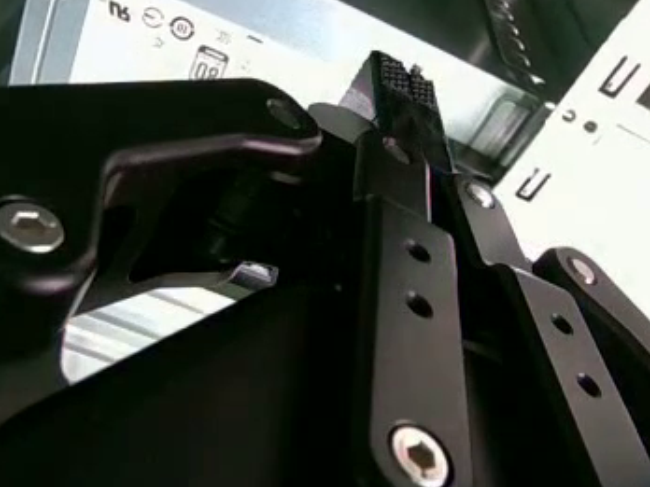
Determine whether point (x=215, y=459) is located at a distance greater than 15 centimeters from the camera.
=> No.
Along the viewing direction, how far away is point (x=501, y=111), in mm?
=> Maybe 211 millimeters.
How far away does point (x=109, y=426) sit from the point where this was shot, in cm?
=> Its depth is about 6.6 centimeters.
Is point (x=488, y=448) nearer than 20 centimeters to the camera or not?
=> Yes.
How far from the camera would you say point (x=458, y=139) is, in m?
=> Depth: 0.217 meters.
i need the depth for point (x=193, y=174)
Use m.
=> Approximately 0.104 meters.
